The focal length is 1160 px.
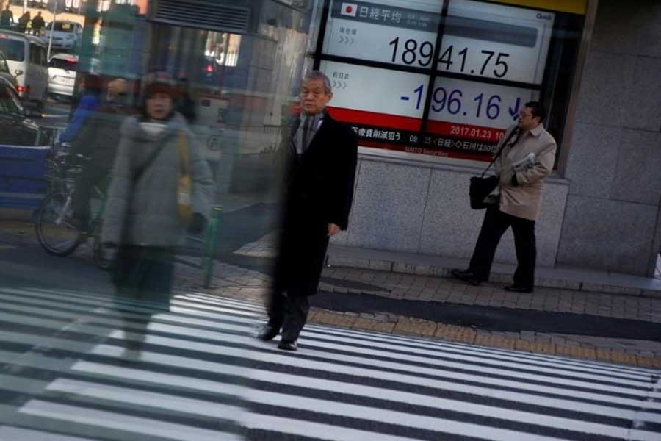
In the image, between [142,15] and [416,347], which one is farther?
[416,347]

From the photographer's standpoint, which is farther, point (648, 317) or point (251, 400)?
point (648, 317)

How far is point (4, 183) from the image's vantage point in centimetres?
164

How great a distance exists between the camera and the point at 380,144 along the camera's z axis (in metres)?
13.1

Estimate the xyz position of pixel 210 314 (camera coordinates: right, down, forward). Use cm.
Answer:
(-20, 15, 190)

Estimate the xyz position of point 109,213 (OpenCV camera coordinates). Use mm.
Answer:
(-327, -10, 1709)

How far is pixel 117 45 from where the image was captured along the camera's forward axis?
165 centimetres

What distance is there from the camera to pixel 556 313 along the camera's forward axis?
35.8ft

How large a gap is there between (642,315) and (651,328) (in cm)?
59

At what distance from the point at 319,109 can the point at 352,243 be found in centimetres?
588

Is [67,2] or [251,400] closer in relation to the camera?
[67,2]

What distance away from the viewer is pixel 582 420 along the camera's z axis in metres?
6.59

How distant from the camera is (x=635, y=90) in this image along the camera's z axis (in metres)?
13.1

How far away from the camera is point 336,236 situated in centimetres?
1280

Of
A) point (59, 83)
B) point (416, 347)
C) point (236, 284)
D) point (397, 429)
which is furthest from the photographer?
point (416, 347)

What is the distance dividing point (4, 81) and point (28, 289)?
1.08ft

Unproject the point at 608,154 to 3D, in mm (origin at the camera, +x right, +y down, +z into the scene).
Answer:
(3163, -748, 13180)

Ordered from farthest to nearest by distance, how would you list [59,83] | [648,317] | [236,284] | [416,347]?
[648,317] > [416,347] > [236,284] > [59,83]

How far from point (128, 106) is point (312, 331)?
744 centimetres

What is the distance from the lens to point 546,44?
1308 cm

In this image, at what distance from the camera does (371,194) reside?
12.8 meters

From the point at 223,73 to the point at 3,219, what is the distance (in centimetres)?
39

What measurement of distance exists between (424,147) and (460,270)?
1.89 m
